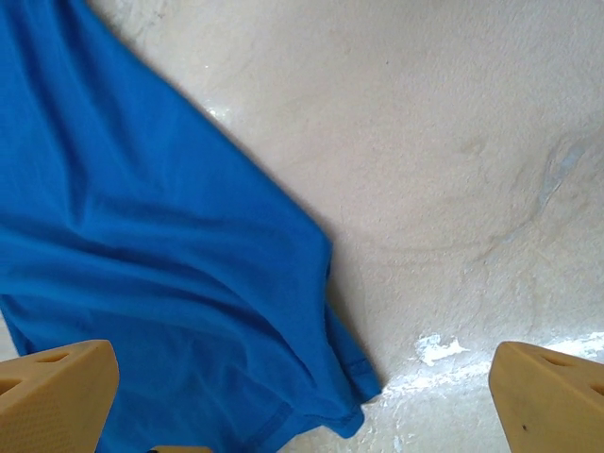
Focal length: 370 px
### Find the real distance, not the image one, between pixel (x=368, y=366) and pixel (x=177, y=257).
That's roughly 14.4 cm.

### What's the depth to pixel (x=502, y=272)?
Approximately 15.3 cm.

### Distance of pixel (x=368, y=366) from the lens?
19.4 cm.

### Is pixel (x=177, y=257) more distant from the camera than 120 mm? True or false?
True.

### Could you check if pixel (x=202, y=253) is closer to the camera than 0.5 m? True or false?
True.

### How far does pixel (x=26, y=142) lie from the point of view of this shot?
About 35.4 cm from the camera.

